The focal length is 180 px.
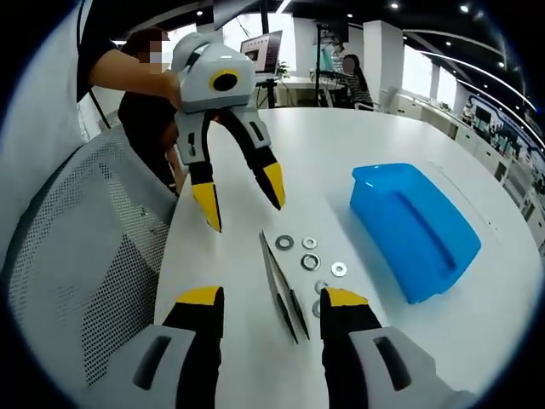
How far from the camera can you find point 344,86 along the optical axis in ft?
5.877

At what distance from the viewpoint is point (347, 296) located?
86 millimetres

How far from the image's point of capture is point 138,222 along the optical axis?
0.195 m

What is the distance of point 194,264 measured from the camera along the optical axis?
17.1cm

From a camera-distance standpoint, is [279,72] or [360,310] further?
[279,72]

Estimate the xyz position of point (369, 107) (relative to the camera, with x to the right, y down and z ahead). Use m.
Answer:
(1.064, -1.116, 1.570)

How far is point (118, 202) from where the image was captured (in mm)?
171

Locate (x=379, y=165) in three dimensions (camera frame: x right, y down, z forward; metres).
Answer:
(0.137, -0.055, 0.200)

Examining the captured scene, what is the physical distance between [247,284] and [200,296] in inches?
2.92

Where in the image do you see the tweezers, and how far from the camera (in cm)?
(282, 291), 14.9 cm

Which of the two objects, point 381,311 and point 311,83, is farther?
point 311,83

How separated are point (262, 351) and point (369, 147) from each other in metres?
0.419

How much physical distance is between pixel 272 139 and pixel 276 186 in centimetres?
24.1

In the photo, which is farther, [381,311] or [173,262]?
[173,262]

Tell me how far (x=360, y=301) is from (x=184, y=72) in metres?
0.228

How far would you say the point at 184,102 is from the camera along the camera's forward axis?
134mm

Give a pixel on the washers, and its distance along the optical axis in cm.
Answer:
(309, 261), 17.0 cm

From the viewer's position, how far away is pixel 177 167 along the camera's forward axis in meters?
0.697

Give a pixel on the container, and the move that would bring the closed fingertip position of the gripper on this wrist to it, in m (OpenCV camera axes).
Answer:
[418, 227], offset (0.192, -0.036, 0.059)

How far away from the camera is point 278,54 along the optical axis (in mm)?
549
